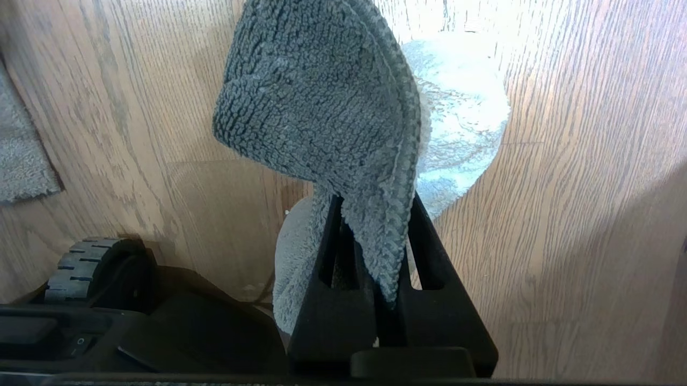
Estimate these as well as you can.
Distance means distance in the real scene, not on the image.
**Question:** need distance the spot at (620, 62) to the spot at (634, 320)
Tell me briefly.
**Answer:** I get 0.424m.

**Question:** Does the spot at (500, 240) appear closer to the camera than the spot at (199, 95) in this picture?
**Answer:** no

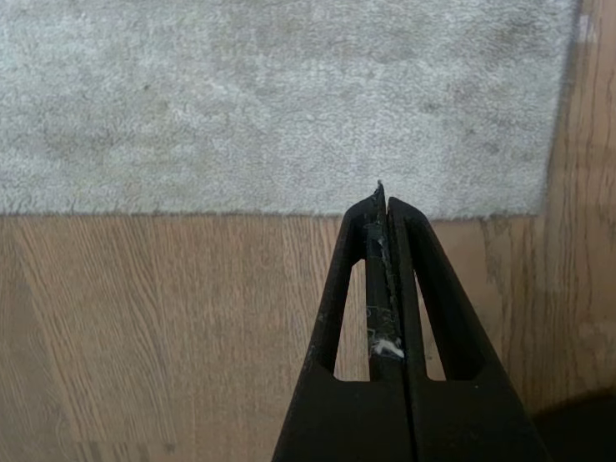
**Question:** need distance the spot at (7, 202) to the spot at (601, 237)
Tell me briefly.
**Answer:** I get 0.542m.

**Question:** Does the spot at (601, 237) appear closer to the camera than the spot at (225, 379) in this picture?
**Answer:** yes

